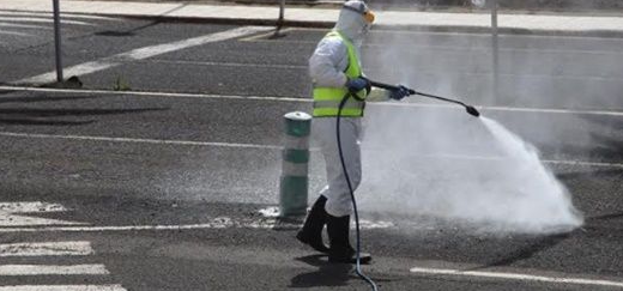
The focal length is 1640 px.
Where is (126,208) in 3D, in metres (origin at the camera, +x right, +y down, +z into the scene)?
(-1.59, 0.54, 14.02)

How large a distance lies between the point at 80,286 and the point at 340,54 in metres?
2.57

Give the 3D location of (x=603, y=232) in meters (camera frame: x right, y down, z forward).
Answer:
(2.36, 0.71, 13.21)

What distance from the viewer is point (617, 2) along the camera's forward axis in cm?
3057

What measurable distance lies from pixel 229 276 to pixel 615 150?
21.2ft

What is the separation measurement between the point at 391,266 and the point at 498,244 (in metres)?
1.12

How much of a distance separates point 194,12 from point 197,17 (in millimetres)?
739

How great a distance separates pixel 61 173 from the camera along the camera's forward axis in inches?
610

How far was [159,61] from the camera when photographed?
23755 millimetres

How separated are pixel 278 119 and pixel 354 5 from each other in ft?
21.8

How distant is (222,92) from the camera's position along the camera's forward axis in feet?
67.9

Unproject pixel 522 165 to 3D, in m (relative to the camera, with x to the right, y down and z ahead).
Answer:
(2.02, 0.19, 15.61)

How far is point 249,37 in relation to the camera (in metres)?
26.9

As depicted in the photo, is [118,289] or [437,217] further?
[437,217]

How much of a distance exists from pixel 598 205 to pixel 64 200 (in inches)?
184

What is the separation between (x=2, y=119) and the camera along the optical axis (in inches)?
724

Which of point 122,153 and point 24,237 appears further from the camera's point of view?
point 122,153

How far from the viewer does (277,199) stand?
14485 mm

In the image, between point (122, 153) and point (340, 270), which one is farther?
point (122, 153)

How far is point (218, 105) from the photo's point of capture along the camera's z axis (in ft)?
64.0

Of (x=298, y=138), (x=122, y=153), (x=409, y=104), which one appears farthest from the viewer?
(x=409, y=104)

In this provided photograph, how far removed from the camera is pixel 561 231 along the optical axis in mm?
13206

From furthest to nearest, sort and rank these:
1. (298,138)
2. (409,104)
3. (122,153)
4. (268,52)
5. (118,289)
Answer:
1. (268,52)
2. (409,104)
3. (122,153)
4. (298,138)
5. (118,289)
